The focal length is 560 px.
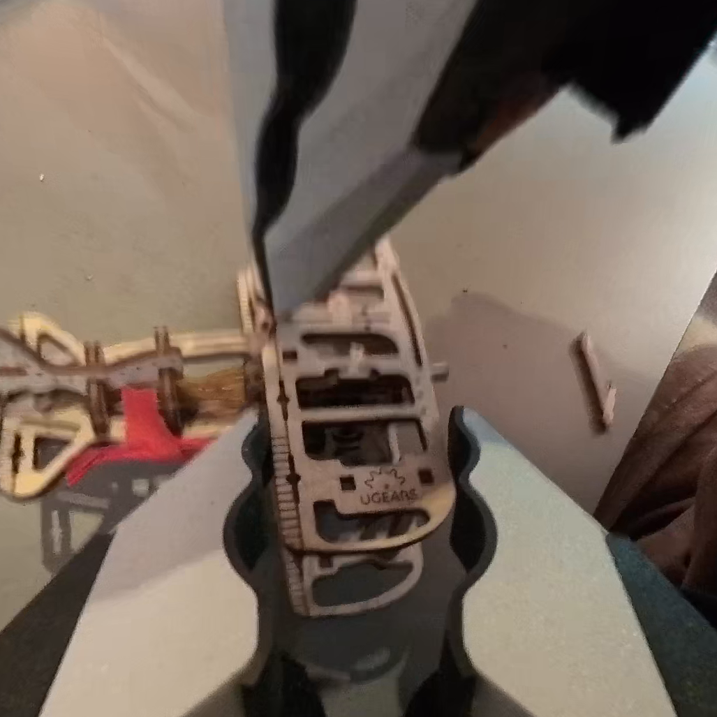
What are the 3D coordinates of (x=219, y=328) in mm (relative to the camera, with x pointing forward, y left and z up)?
(205, 49, 6)

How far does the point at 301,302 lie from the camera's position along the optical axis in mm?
139

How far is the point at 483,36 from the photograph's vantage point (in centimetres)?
8.5

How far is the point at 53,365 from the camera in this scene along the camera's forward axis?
0.465ft

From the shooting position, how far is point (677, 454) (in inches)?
9.97

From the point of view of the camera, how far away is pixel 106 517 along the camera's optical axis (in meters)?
0.160

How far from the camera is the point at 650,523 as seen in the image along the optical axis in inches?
9.24

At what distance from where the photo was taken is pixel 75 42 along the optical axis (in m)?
0.253

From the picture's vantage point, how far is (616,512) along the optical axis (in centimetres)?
22.9

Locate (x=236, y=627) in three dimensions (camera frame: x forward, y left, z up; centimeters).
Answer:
(7.1, 1.7, -3.8)

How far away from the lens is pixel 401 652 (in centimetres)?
16.2
